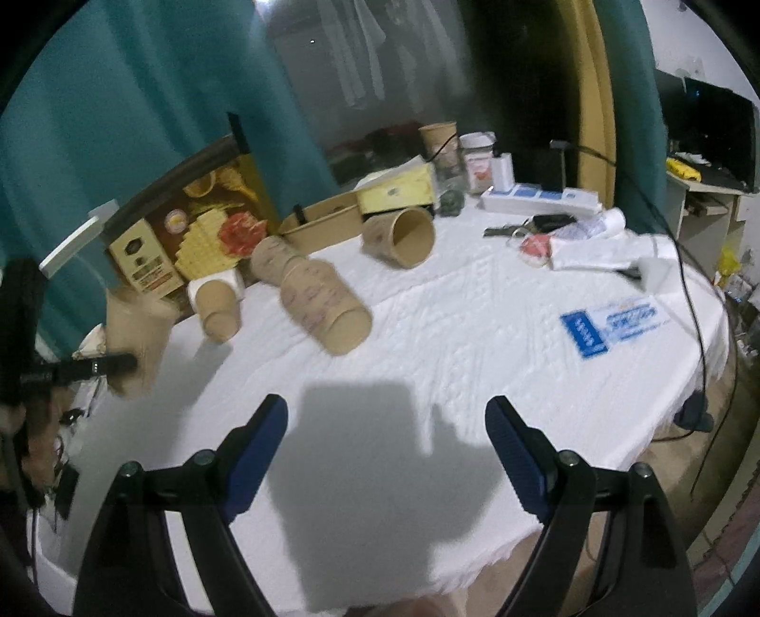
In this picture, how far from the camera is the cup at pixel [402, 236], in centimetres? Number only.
37.3
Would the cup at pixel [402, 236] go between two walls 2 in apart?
No
